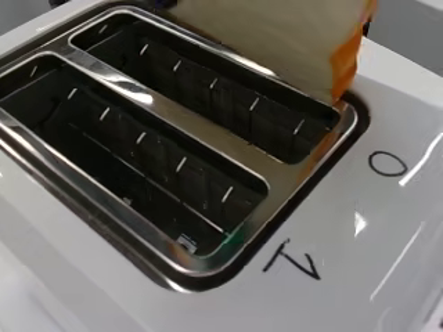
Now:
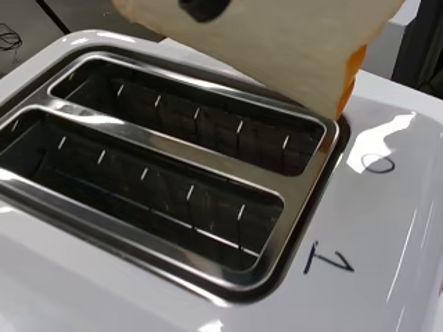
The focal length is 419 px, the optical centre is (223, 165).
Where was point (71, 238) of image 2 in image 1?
[42, 189]
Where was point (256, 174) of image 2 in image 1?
[248, 156]
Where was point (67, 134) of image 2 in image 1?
[80, 87]
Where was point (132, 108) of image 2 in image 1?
[155, 70]
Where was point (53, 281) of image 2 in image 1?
[11, 228]
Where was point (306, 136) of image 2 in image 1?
[320, 123]
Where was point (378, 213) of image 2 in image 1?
[370, 221]
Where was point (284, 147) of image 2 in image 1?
[296, 132]
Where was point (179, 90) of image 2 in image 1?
[199, 56]
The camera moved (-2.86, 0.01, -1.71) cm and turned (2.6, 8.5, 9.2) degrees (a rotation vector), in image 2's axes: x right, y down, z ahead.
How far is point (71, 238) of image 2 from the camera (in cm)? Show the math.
Same point in image 1: (42, 189)
Lens distortion: small
Without the rotation = (42, 189) rotated by (-2.6, -8.5, -9.2) degrees = (-30, 247)
Shift in x = -30 - 71 = -101 px
Pixels from centre = -30 - 223 = -253 px
Depth = (focal length * move right - pixels from centre * move ahead) / shift = (419 * (-2.86) - (-253) * (-1.71)) / (-101) = (-1198.34 - 432.63) / (-101) = -1630.97 / (-101) = 16.1 cm
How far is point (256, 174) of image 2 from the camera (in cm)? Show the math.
Same point in image 1: (248, 156)
Lens distortion: small
Without the rotation = (248, 156) rotated by (-2.6, -8.5, -9.2) degrees = (186, 176)
Shift in x = 186 - 256 = -70 px
Pixels from centre = 186 - 223 = -37 px
Depth = (focal length * move right - pixels from centre * move ahead) / shift = (419 * (-2.86) - (-37) * (-1.71)) / (-70) = (-1198.34 - 63.27) / (-70) = -1261.61 / (-70) = 18.0 cm
